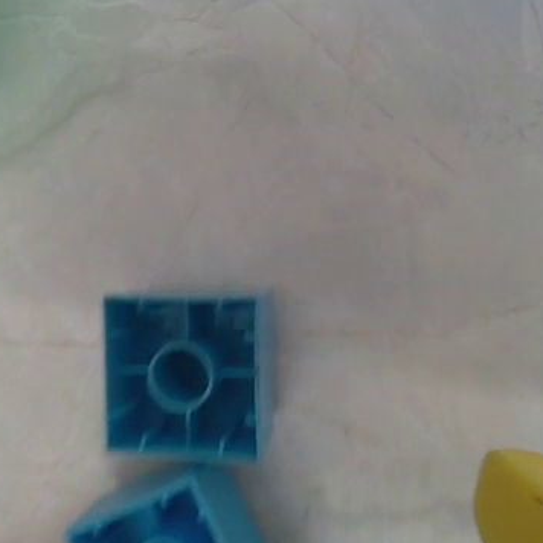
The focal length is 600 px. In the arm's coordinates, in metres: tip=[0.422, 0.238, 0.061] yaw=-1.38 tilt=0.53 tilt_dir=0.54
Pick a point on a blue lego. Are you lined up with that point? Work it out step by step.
Blue lego: pixel (189, 356)
Spot straight below the gripper: (248, 443)
Error right in the image ~ -0.013 m
Error up in the image ~ 0.016 m
Image right, in the arm's axes = (cos(yaw), sin(yaw)) = (cos(-1.38), sin(-1.38)) = (0.190, -0.982)
Image up, in the arm's axes = (-sin(yaw), cos(yaw)) = (0.982, 0.190)
Move = error right * image right + error up * image up = -0.013 * (0.190, -0.982) + 0.016 * (0.982, 0.190) = (0.013, 0.016) m
Target = tip + move = (0.422, 0.238) + (0.013, 0.016) = (0.435, 0.254) m
Distance to move = sqrt(0.013**2 + 0.016**2) = 0.021 m
Lined up (within 0.02 m)? 0.021 >= 0.02, so no
